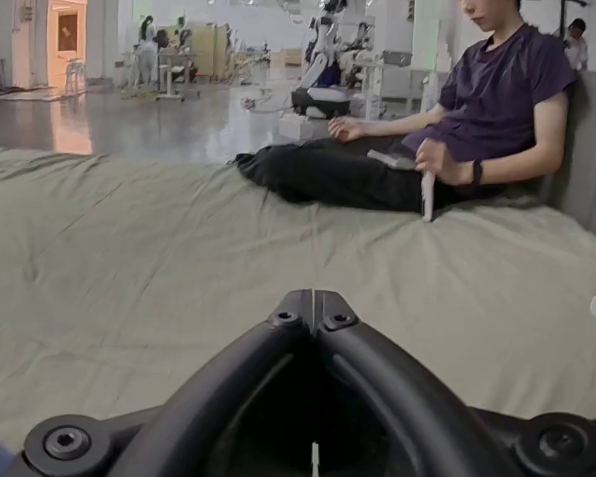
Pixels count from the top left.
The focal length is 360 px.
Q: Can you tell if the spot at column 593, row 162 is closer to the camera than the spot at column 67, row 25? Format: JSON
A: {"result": true}
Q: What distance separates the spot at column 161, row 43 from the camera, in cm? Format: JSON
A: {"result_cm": 539.7}
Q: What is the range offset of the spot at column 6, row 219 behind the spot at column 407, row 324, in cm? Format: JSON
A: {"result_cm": 14.7}
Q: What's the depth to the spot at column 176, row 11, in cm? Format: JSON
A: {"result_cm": 624.5}
